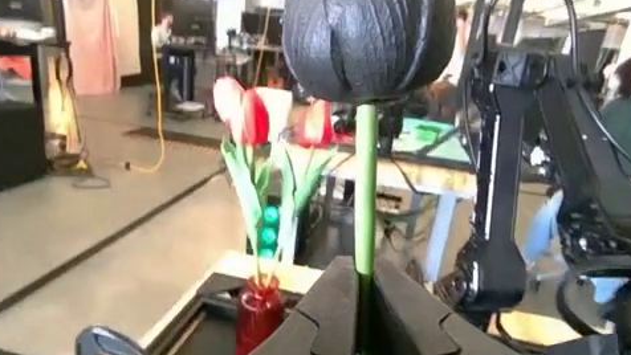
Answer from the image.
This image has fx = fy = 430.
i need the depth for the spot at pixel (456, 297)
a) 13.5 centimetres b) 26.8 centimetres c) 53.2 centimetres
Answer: c) 53.2 centimetres
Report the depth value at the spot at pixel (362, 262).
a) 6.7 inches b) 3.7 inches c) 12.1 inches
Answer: b) 3.7 inches
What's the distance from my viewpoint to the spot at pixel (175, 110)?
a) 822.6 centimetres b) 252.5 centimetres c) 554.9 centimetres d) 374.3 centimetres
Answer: c) 554.9 centimetres
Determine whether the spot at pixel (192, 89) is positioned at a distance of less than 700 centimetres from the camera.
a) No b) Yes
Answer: b) Yes
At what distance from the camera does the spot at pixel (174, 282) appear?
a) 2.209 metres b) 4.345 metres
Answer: a) 2.209 metres
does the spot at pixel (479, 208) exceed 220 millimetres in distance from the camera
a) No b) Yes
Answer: b) Yes
